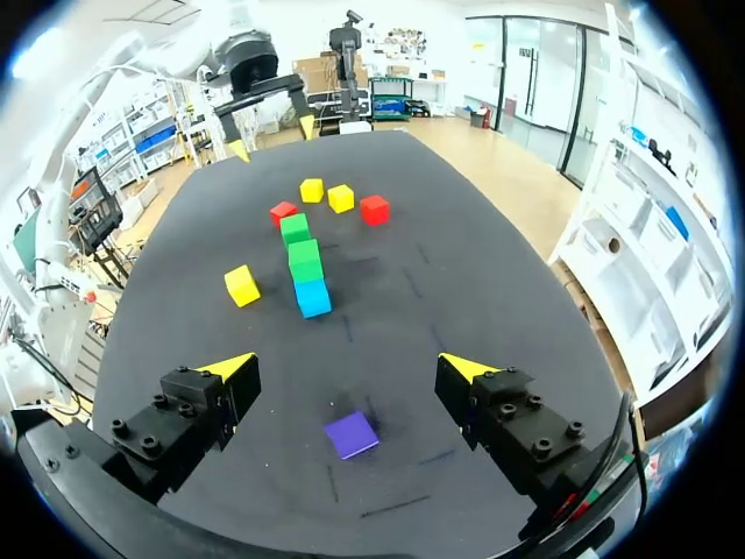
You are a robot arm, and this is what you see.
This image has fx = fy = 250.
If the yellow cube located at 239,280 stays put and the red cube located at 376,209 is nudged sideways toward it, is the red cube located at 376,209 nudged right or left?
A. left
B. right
A
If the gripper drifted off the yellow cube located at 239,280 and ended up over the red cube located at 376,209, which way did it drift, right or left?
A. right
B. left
A
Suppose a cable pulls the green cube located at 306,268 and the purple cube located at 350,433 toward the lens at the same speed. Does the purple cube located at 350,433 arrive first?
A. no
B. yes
B
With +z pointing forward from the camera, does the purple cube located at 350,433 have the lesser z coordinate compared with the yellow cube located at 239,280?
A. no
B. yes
B
